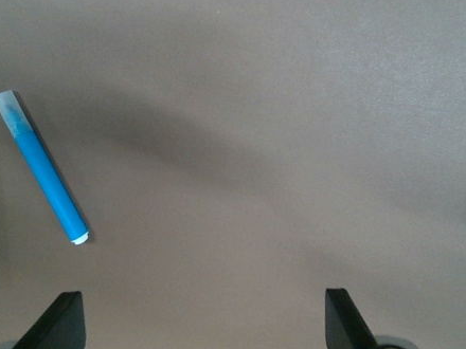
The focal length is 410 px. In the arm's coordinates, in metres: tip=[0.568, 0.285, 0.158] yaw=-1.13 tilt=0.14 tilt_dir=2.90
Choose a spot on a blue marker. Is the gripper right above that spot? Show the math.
Blue marker: pixel (4, 99)
Where the gripper would land: (234, 180)
Error right in the picture ≈ -0.171 m
Error up in the picture ≈ 0.064 m
Picture right, in the arm's axes = (cos(yaw), sin(yaw)) = (cos(-1.13), sin(-1.13)) = (0.427, -0.904)
Picture up, in the arm's axes = (-sin(yaw), cos(yaw)) = (0.904, 0.427)
Move = error right × picture right + error up × picture up = -0.171 × (0.427, -0.904) + 0.064 × (0.904, 0.427) = (-0.015, 0.182) m
New position = tip + move = (0.568, 0.285) + (-0.015, 0.182) = (0.553, 0.467) m
Distance to move = √((-0.015)² + 0.182²) = 0.183 m
Lined up (within 0.02 m)? 0.183 ≥ 0.02, so no
